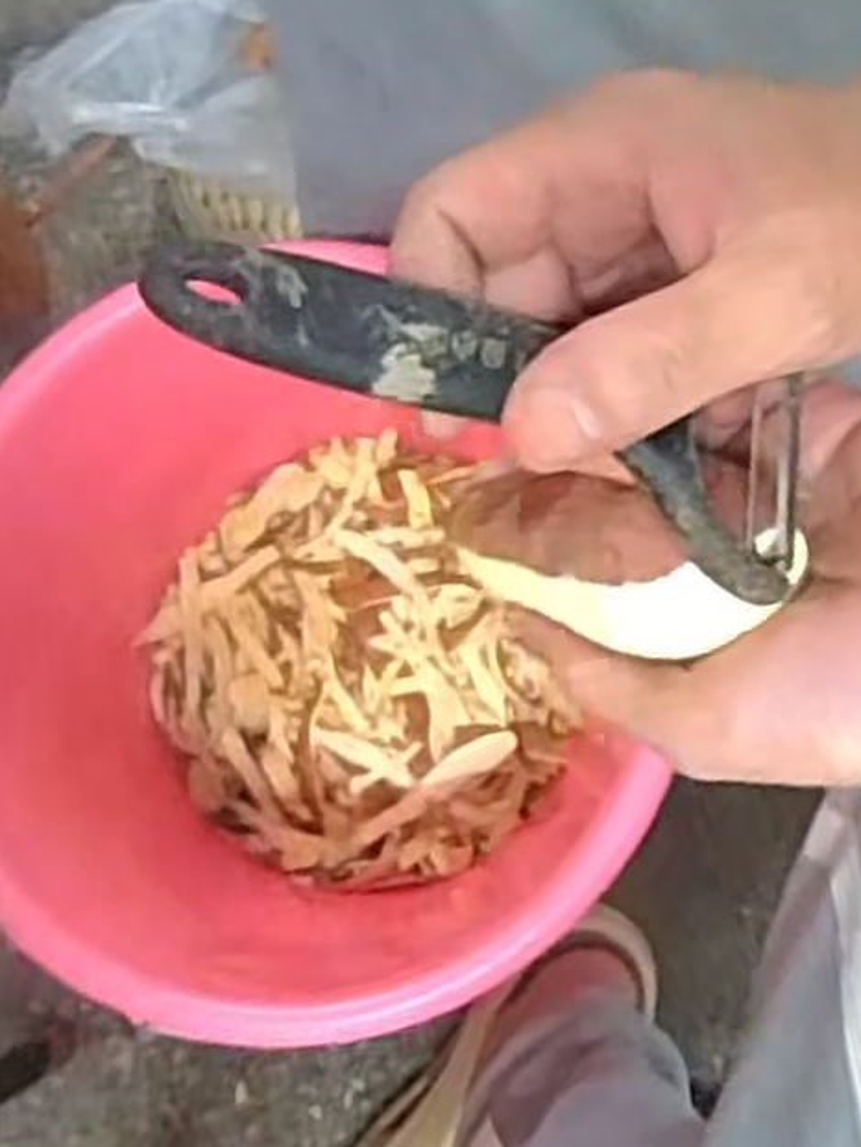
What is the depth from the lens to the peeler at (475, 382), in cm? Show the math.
Edge pixels: (153, 251), (789, 552)
Physical span across the line of sight ≈ 13.8 cm
Span in the image = √((789 − 153)² + (552 − 251)²) = 704 px
Focal length ≈ 1380 px
Distance from the camera = focal length × physical span / span in the image = 1380 × 13.8 / 704 = 27.1 cm
